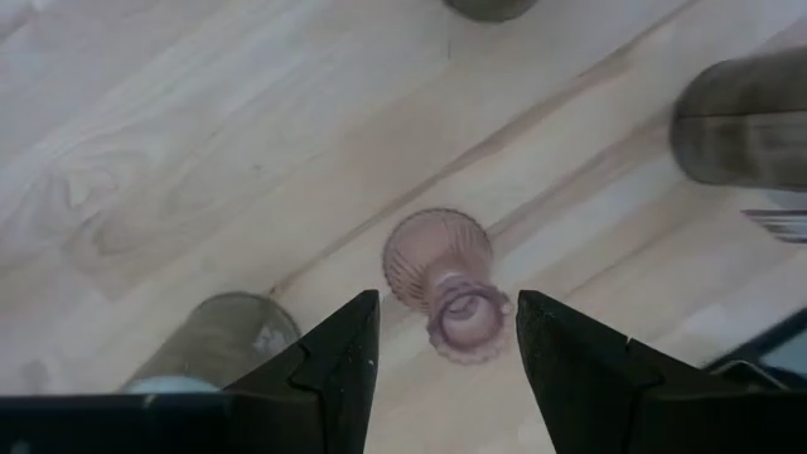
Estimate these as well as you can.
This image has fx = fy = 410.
The silver holders seen at <214, 339>: how far in front of the fingers, along the direction the hand points?
Answer:
7.2 centimetres
With depth held fixed, what translation aligns the gripper with the silver holders seen at <214, 339>?
Answer:
Left 10.5 centimetres; down 6.3 centimetres
